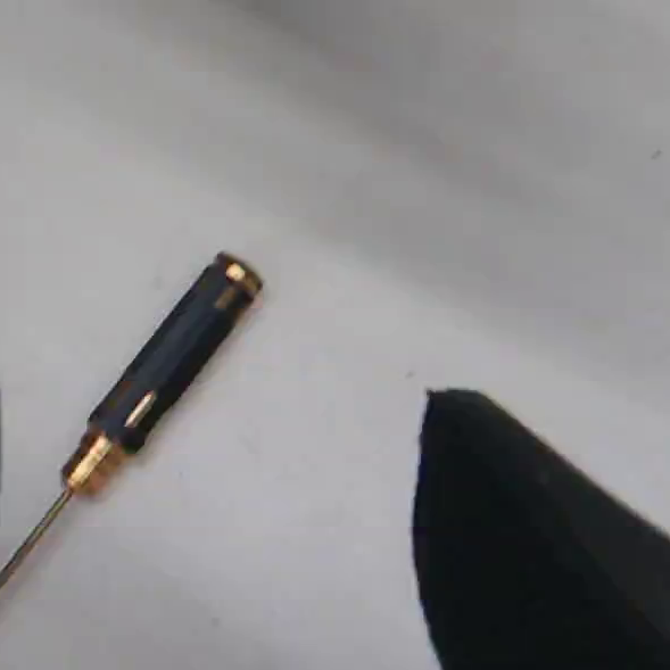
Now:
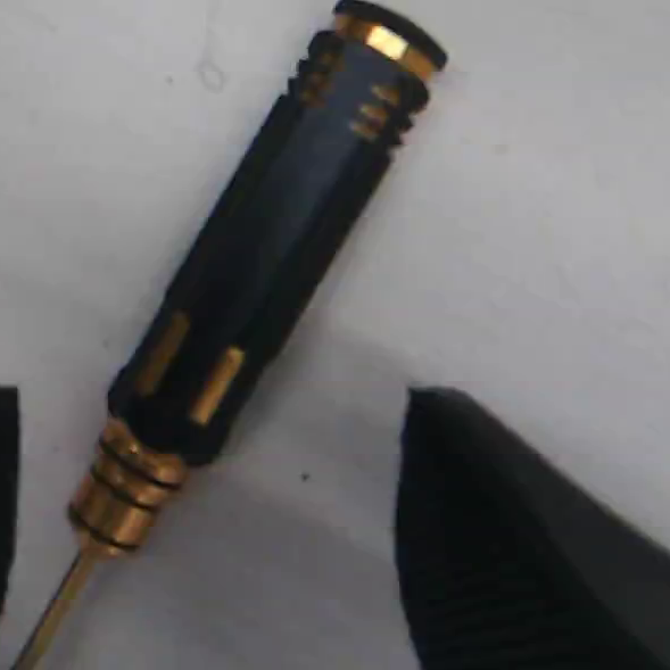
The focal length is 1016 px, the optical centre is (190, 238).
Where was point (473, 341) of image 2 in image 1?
[264, 416]
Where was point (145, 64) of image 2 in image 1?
[130, 274]
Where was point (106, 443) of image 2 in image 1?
[84, 438]
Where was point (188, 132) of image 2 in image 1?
[145, 307]
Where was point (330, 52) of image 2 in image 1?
[210, 273]
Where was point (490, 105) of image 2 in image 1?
[283, 310]
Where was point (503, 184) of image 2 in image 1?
[285, 346]
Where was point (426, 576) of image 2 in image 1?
on the gripper
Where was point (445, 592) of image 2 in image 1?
on the gripper
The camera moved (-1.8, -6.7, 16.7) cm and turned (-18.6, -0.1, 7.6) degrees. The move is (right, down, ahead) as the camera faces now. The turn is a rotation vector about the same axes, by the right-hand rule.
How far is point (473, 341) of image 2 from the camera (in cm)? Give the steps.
Same point in image 1: (264, 416)
Lens distortion: small
With the camera's turn undone = (264, 416) rotated by (18.6, 0.1, -7.6) degrees = (266, 73)
Parallax in y = 73 - 341 = -268 px
Pixels from centre = 73 - 238 = -165 px
Depth = (focal length · move down - pixels from centre · move ahead) / parallax = (1016 · (-6.7) - (-165) · 16.7) / (-268) = (-6807.2 - (-2755.5)) / (-268) = -4051.7 / (-268) = 15.1 cm
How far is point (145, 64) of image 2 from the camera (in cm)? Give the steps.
Same point in image 1: (130, 274)
Lens distortion: small
With the camera's turn undone = (130, 274) rotated by (18.6, 0.1, -7.6) degrees = (112, -55)
Parallax in y = -55 - 64 = -119 px
Pixels from centre = -55 - 238 = -293 px
Depth = (focal length · move down - pixels from centre · move ahead) / parallax = (1016 · (-6.7) - (-293) · 16.7) / (-119) = (-6807.2 - (-4893.1)) / (-119) = -1914.1 / (-119) = 16.1 cm
